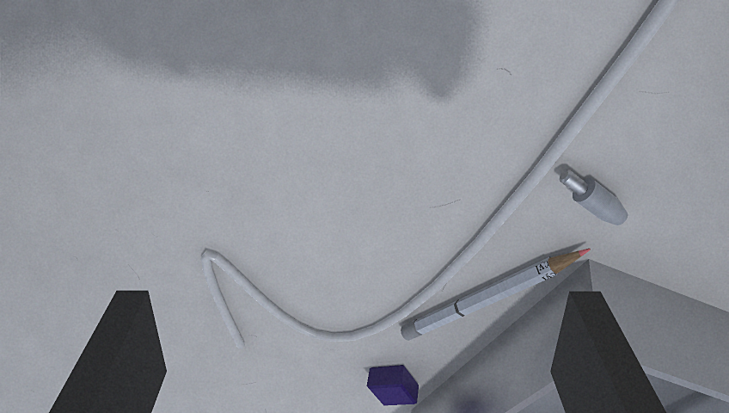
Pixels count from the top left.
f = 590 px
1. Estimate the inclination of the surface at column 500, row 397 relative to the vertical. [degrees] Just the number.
0
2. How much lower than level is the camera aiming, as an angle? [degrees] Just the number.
42
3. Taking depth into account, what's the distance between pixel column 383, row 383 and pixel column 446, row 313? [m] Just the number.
0.080
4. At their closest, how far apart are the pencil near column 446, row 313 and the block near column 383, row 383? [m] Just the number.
0.040
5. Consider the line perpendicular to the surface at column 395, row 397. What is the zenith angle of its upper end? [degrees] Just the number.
0
